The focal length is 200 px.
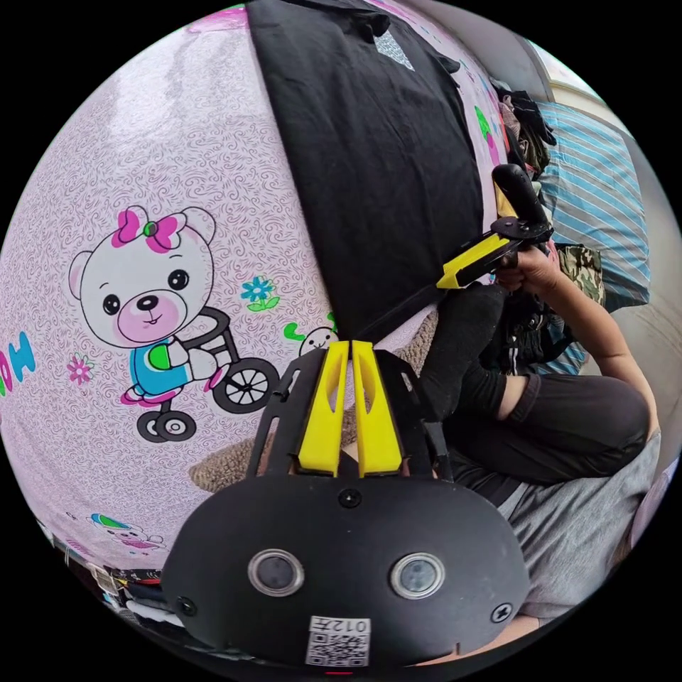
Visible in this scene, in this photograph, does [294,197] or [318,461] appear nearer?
[318,461]

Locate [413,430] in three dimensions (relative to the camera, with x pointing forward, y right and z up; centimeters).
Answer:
(7.1, 2.7, -3.3)

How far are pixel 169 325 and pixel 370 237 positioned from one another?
0.641 feet

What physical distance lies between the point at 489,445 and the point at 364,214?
40.9 centimetres

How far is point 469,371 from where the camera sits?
31.1 centimetres

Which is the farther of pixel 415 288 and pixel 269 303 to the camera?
pixel 415 288

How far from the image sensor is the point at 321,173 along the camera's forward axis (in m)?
0.133

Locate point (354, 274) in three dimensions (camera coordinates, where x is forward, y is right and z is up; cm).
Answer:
(19.0, 1.0, 7.1)

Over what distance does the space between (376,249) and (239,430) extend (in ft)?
0.774

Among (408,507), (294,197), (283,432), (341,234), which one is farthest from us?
(341,234)

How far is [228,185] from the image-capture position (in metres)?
0.100

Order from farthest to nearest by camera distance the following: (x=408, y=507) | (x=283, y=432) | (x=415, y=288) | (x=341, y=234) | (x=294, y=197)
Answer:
(x=415, y=288) > (x=341, y=234) > (x=294, y=197) > (x=283, y=432) > (x=408, y=507)

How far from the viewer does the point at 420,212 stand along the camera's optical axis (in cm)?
21.8

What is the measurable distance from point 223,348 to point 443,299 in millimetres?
319

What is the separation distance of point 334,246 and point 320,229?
0.020m

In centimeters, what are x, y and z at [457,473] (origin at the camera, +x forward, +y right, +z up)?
(26.6, 19.5, -21.7)

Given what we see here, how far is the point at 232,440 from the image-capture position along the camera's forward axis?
175mm

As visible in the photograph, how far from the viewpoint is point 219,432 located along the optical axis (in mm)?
163

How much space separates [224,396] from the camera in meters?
0.157

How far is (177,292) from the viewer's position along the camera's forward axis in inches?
4.27

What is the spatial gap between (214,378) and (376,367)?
134 millimetres

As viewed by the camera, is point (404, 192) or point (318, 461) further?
point (404, 192)

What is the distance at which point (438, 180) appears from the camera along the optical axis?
21.8 centimetres
